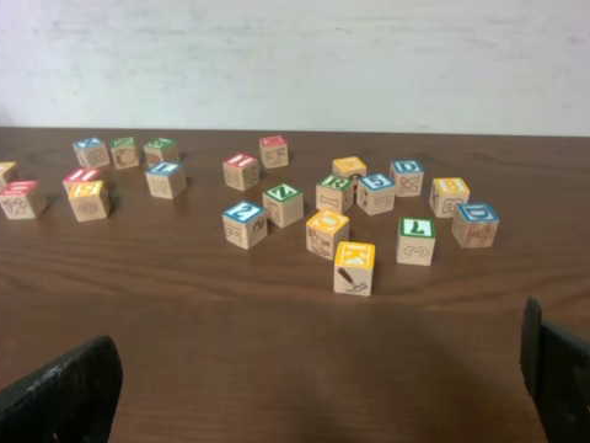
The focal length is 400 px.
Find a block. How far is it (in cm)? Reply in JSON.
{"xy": [355, 257], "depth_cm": 31.7}
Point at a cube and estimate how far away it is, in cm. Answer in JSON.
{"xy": [284, 203], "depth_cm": 38.7}
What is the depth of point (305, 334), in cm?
29.3
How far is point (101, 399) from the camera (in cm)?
8.4
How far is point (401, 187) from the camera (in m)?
0.44
